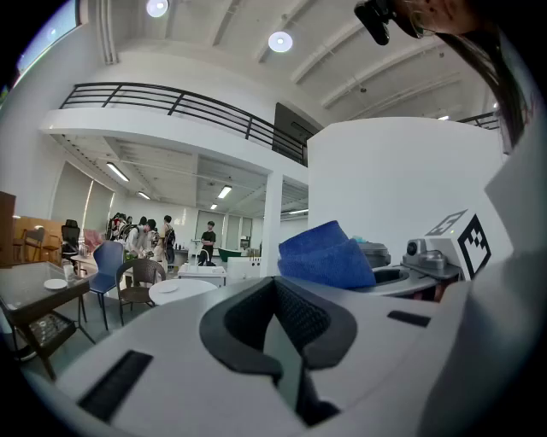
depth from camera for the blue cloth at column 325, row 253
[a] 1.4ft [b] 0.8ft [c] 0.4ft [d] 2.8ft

c

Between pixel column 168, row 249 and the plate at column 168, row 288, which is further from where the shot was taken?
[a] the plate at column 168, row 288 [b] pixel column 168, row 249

b

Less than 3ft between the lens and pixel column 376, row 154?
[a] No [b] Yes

a

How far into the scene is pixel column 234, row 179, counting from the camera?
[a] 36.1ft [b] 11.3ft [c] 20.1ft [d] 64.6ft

b

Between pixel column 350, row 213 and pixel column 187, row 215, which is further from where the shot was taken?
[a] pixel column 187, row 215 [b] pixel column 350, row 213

a

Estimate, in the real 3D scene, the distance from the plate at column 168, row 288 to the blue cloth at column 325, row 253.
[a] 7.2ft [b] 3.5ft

b

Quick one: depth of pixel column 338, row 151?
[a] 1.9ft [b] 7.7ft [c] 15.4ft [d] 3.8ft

b

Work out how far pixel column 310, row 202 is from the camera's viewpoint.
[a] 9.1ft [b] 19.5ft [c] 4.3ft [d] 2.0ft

a

